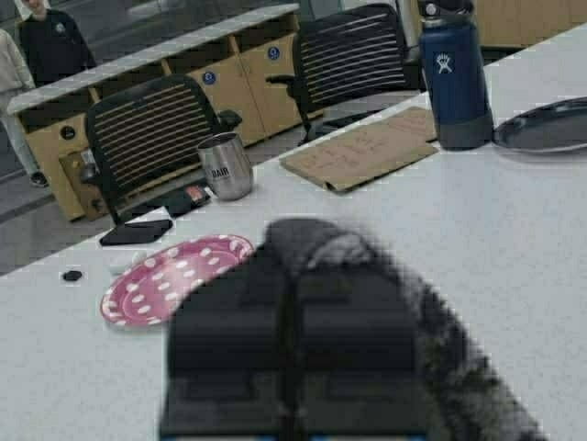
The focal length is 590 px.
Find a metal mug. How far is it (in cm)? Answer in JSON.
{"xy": [226, 165], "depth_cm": 94.9}
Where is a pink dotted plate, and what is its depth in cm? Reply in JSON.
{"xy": [169, 277], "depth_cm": 79.5}
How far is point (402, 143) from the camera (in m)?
0.96
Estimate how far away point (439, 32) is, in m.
0.81
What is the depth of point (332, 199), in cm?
86.6
